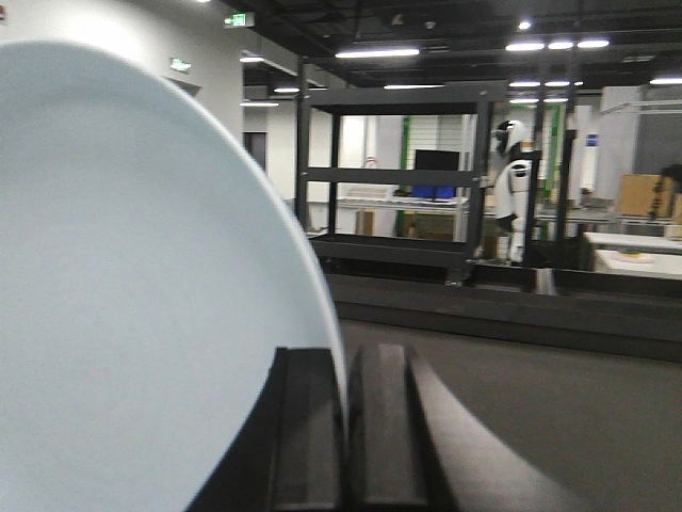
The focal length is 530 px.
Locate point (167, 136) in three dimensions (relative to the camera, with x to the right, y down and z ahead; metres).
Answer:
(-0.046, -0.027, 0.141)

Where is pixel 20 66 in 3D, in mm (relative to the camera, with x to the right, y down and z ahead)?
(-88, -47, 146)

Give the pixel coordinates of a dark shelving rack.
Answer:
(400,180)

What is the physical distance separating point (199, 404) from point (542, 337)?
3.266 ft

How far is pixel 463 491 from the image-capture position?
6.6cm

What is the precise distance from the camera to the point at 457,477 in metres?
0.07

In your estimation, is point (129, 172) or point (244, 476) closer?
point (244, 476)

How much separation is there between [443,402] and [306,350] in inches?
1.29

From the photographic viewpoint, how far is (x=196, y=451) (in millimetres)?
145

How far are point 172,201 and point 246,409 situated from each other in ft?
0.20

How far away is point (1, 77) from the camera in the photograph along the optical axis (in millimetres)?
161

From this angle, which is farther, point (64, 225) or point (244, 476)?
point (64, 225)

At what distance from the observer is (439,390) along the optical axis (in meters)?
0.10

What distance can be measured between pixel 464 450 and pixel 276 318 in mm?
70

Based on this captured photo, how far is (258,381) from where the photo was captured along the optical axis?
0.14 m

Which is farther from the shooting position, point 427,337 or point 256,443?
point 427,337

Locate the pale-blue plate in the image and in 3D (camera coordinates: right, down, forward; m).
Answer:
[137,299], at (-0.058, 0.018, 0.151)

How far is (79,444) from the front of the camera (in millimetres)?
154

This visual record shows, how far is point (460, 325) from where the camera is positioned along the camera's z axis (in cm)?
108.3
